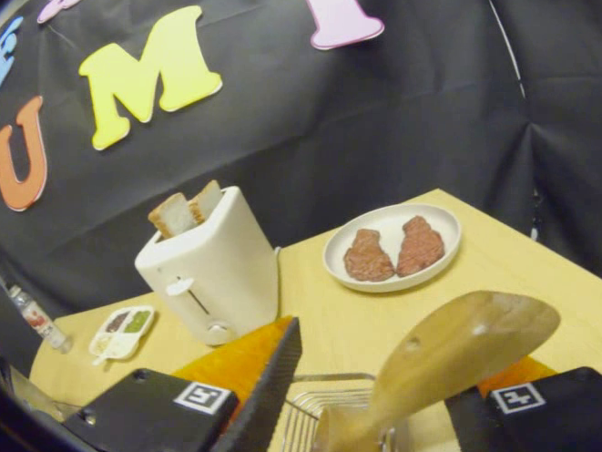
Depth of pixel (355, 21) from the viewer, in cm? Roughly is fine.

50

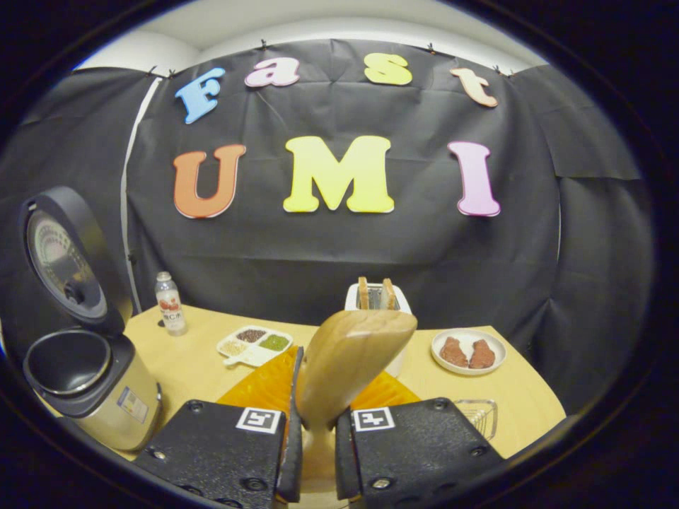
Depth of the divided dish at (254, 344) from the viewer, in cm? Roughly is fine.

48

